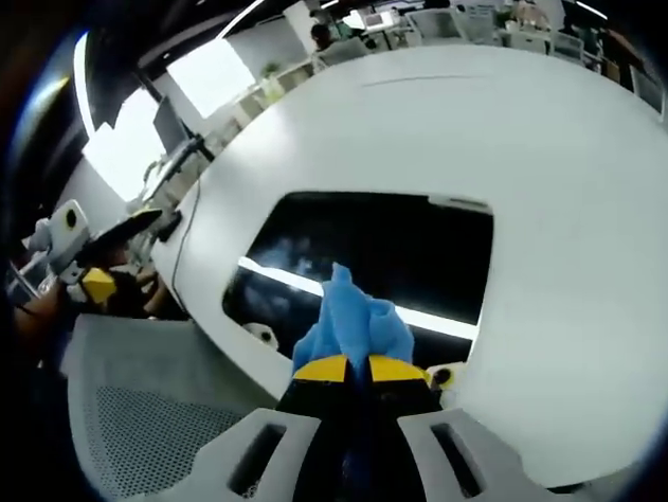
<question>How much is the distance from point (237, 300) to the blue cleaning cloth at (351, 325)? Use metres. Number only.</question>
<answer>0.146</answer>
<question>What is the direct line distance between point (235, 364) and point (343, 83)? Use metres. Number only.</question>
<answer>0.711</answer>
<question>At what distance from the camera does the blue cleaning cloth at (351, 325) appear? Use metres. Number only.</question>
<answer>0.110</answer>
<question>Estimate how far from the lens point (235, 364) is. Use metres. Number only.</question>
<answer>0.173</answer>
